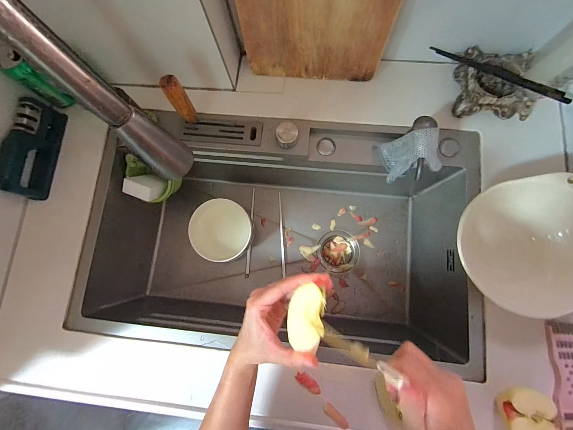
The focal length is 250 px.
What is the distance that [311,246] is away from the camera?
66.8cm

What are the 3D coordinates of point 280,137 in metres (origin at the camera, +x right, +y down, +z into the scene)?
(-0.011, -0.149, 0.480)

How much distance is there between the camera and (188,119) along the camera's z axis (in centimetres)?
47.9

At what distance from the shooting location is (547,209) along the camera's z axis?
407 millimetres

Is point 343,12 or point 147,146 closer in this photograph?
point 147,146

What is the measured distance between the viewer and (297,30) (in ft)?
1.387

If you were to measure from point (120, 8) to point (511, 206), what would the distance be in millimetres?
698

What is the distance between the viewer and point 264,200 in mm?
692

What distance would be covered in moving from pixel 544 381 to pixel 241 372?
493mm

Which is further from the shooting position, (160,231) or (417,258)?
(160,231)

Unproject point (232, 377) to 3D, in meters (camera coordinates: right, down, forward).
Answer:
(-0.064, 0.191, 0.295)

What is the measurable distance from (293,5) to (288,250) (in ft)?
1.651

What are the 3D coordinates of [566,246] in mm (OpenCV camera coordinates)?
(452, 51, 403)

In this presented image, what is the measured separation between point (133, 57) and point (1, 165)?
11.85 inches

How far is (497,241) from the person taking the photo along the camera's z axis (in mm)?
443

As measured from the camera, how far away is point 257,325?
0.889ft

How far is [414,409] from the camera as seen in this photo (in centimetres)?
21.1

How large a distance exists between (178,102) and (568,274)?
694 millimetres

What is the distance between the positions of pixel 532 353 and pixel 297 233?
0.496 m

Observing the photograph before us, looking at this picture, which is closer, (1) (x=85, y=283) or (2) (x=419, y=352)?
(2) (x=419, y=352)

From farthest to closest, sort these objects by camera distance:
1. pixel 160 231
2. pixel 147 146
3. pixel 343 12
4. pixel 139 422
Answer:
pixel 139 422 > pixel 160 231 > pixel 343 12 > pixel 147 146

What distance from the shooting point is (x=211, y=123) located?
514mm

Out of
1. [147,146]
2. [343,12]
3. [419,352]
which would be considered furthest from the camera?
[343,12]
